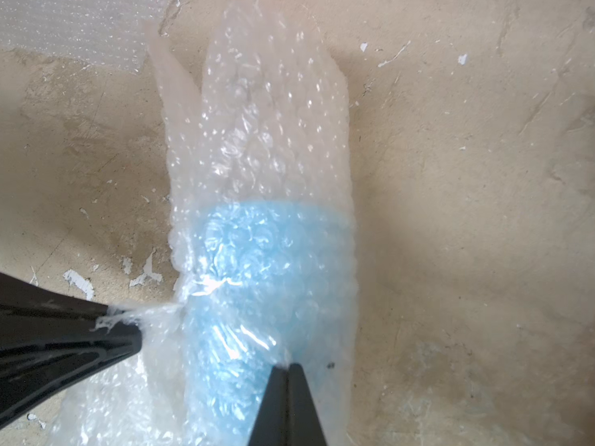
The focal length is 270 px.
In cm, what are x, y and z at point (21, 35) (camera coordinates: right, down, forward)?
(-31.4, -19.8, 29.3)

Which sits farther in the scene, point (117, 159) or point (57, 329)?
point (117, 159)

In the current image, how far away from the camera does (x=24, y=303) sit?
8.8 cm

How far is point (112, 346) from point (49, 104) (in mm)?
283

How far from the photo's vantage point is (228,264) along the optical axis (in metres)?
0.11

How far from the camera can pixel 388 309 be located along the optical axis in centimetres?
17.0

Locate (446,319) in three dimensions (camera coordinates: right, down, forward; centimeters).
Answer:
(8.8, 5.3, 16.4)

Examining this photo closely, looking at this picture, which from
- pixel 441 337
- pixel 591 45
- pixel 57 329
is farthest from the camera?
pixel 591 45

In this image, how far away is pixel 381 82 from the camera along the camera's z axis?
0.685ft

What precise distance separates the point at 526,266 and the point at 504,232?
2.1 cm

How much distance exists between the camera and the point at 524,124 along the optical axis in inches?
7.29

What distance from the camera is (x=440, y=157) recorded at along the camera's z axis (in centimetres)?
18.8

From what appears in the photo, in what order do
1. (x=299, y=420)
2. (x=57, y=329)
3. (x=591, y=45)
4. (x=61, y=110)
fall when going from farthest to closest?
1. (x=61, y=110)
2. (x=591, y=45)
3. (x=57, y=329)
4. (x=299, y=420)

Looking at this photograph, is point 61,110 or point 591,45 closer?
point 591,45

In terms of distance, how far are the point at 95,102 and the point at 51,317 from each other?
9.34 inches

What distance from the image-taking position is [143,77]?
0.25m

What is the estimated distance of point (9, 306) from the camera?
0.09 metres

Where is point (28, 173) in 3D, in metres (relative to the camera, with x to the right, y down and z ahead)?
(-0.255, -0.044, 0.243)

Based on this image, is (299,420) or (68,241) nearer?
(299,420)

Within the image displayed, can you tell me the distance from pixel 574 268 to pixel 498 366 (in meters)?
0.07

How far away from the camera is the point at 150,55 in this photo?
253 millimetres

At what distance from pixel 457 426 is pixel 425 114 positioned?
18.1cm

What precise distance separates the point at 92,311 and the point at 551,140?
0.27 meters
